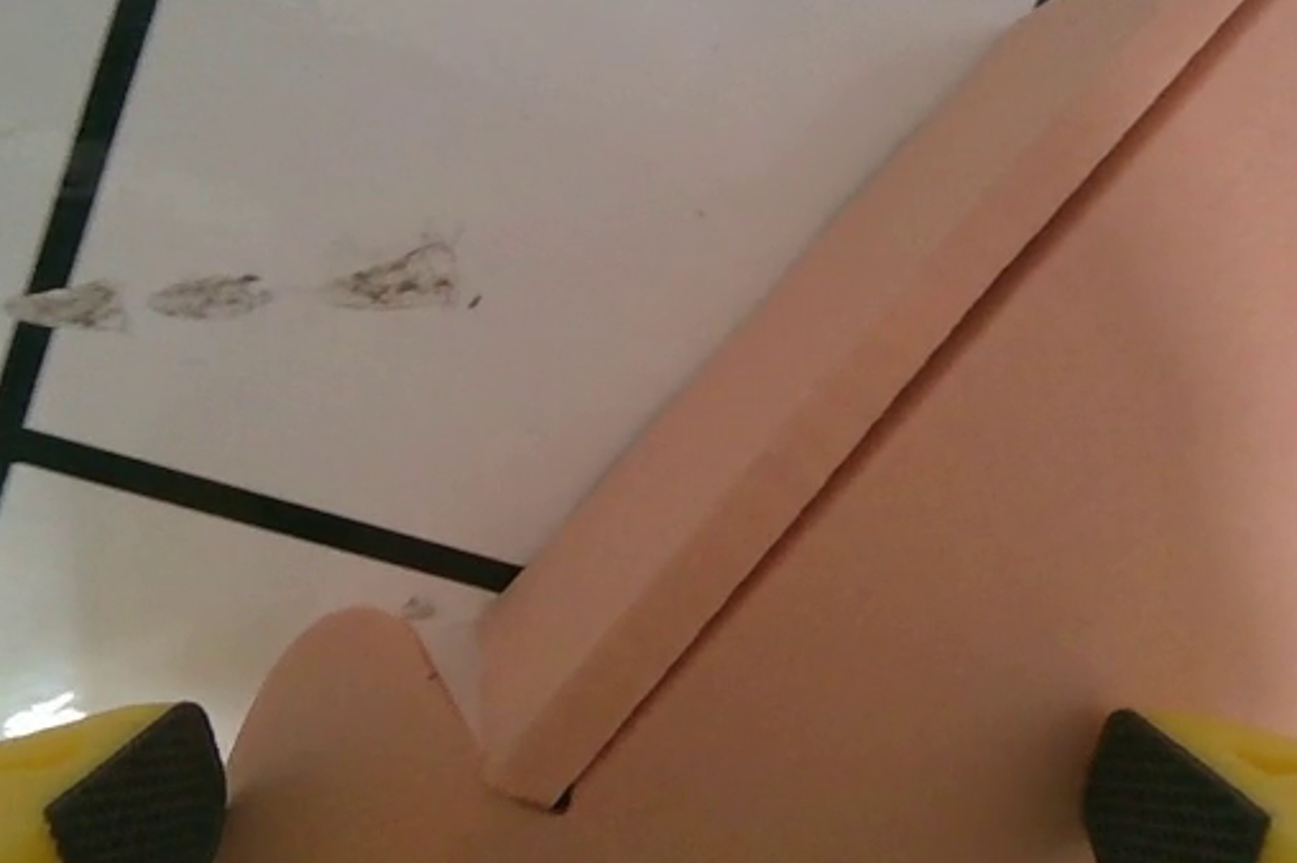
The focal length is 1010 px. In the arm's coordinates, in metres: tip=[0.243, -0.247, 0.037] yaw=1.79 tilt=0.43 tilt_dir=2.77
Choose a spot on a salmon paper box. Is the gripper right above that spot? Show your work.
Salmon paper box: at (1086, 432)
Going straight down, the gripper lands at: (656, 753)
Error right in the picture ≈ 0.037 m
Error up in the picture ≈ 0.031 m
Picture right, in the arm's axes = (cos(yaw), sin(yaw)) = (cos(1.79), sin(1.79)) = (-0.217, 0.976)
Picture up, in the arm's axes = (-sin(yaw), cos(yaw)) = (-0.976, -0.217)
Move = error right × picture right + error up × picture up = 0.037 × (-0.217, 0.976) + 0.031 × (-0.976, -0.217) = (-0.038, 0.029) m
Target = tip + move = (0.243, -0.247) + (-0.038, 0.029) = (0.205, -0.218) m
Distance to move = √((-0.038)² + 0.029²) = 0.048 m
Lined up (within 0.02 m)? 0.048 ≥ 0.02, so no
